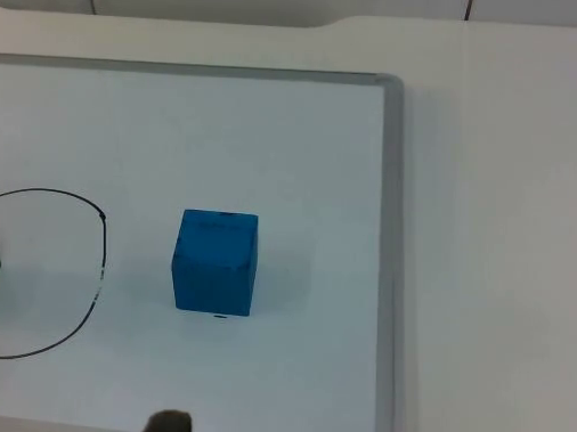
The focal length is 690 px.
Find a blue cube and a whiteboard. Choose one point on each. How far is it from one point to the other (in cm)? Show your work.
Blue cube: at (216, 252), depth ≈ 43.9 cm
Whiteboard: at (155, 141), depth ≈ 59.2 cm
Difference across the image ≈ 11.2 cm
Depth difference = 59.2 - 43.9 = 15.3 cm
Total distance = √(difference across the image² + depth difference²) = √(11.2² + 15.3²) = 19.0 cm
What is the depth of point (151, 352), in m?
0.455
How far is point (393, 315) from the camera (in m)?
0.467
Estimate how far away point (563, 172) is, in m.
0.552
